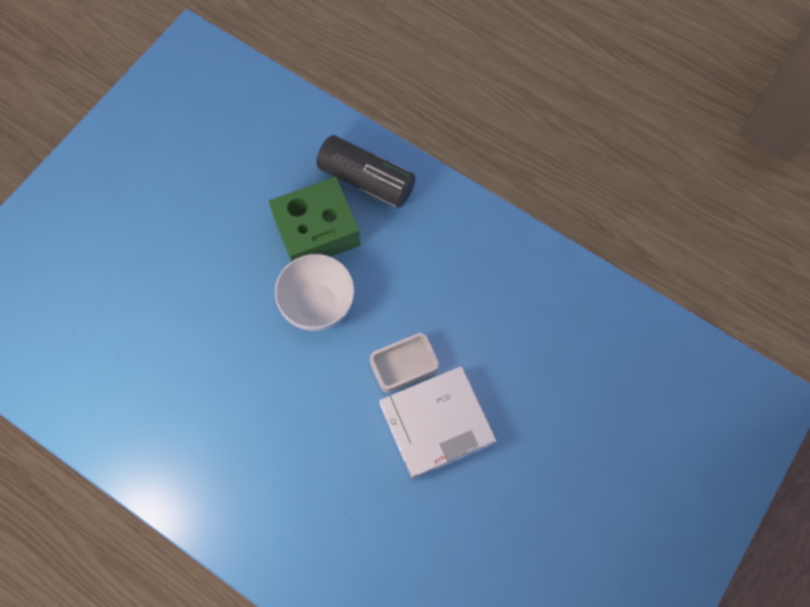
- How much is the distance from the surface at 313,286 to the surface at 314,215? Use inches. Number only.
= 3.8
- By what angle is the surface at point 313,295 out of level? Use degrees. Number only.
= 0
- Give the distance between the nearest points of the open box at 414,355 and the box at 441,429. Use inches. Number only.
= 0.4
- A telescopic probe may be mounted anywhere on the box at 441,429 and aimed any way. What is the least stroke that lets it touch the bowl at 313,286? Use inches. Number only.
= 4.5
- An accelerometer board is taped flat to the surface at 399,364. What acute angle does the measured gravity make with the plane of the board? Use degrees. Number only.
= 90
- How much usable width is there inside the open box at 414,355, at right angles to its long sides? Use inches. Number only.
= 1.8
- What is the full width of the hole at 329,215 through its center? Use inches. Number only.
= 0.8
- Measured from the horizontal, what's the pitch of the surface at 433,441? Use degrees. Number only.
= 0
